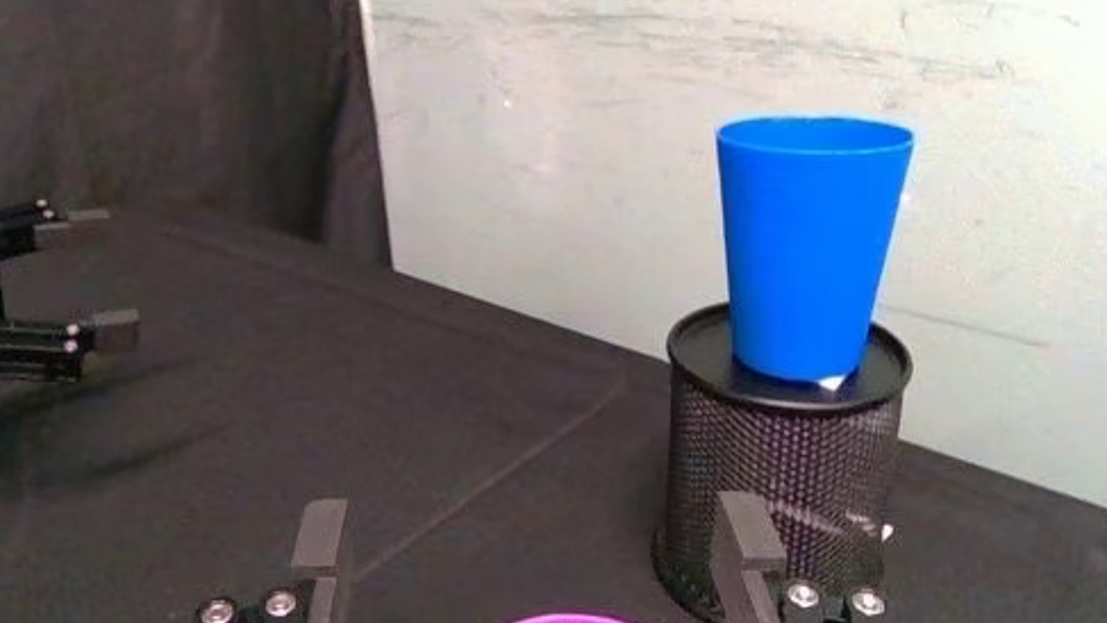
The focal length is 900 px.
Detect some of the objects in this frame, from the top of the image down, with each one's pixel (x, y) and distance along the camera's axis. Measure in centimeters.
blue plastic cup: [810, 205], 28.2 cm
black mesh pencil holder: [821, 460], 29.7 cm

